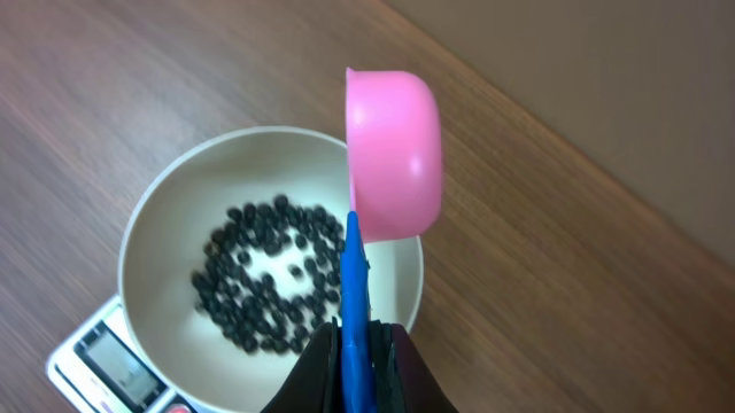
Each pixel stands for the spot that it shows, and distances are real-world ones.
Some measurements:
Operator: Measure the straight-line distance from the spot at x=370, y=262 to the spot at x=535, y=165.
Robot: About 23.2 cm.
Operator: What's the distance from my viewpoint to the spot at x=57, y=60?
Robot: About 34.5 cm.
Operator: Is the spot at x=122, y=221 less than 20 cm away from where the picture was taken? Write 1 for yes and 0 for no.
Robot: 0
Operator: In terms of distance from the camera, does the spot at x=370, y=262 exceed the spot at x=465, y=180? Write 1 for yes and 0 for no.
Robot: 0
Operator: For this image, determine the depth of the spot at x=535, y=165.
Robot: About 39.8 cm.
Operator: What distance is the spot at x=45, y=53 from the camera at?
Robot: About 34.5 cm.
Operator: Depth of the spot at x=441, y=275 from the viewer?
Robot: About 33.2 cm.
